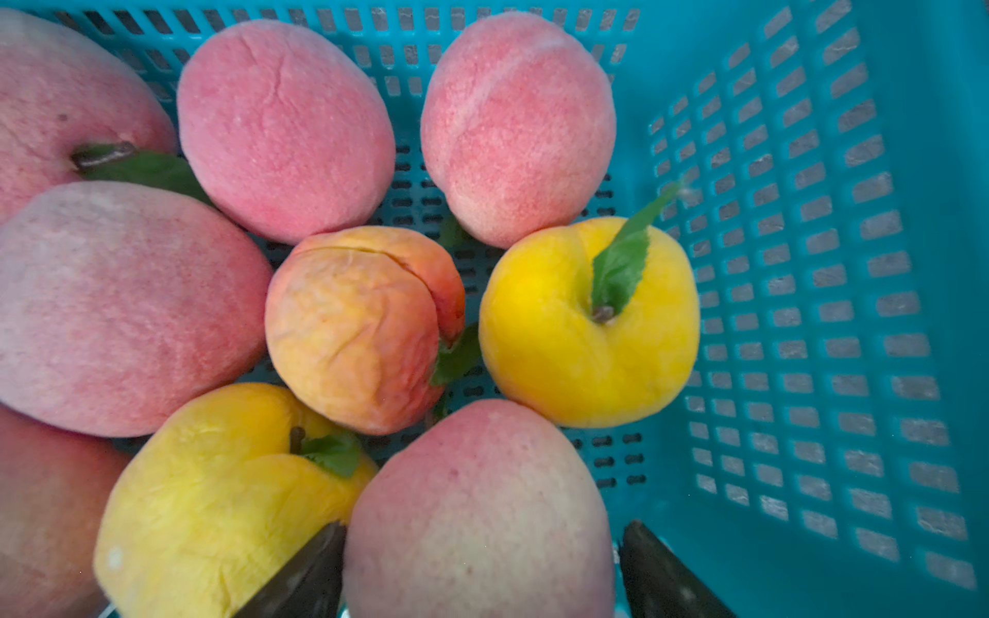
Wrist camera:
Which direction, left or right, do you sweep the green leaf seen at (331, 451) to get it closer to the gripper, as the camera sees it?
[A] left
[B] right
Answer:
B
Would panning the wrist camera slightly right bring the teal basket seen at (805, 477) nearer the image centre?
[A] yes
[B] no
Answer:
A
